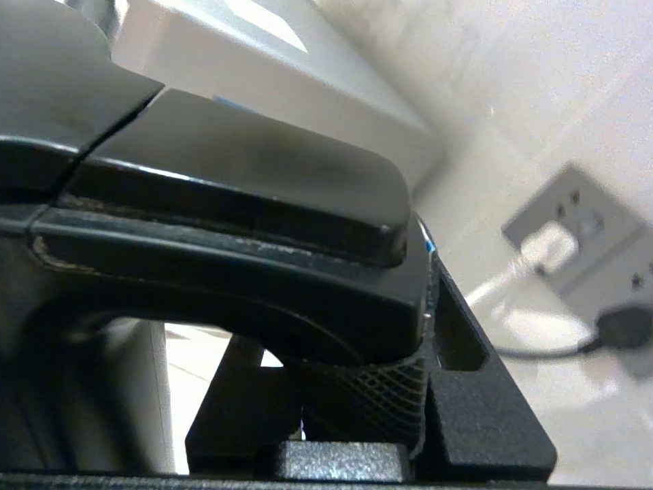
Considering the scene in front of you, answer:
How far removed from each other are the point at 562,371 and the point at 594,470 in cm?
8.1

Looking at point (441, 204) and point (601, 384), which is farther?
point (441, 204)

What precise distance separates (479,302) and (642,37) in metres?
0.272

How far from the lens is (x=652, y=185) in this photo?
353 mm

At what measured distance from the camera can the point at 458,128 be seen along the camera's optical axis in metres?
0.496

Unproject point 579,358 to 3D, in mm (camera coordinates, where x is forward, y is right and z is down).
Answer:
(385, 222, 99)

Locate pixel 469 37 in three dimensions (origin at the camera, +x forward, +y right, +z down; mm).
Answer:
(481, 156, -227)

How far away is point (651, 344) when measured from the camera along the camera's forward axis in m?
0.345

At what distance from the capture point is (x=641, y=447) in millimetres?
343

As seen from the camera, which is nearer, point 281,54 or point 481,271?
point 281,54

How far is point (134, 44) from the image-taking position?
0.277 m

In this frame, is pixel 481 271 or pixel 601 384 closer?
pixel 601 384

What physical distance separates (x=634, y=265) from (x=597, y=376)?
0.320 feet

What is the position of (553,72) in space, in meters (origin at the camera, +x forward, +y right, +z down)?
(0.417, 0.214, -0.163)

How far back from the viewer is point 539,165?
0.426 m

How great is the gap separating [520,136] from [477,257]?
130 millimetres

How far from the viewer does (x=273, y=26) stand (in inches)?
15.92

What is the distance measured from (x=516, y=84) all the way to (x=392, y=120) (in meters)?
0.131

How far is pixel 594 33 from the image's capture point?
15.41 inches

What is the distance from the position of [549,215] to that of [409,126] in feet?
0.535

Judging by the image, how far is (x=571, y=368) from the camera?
0.389 m
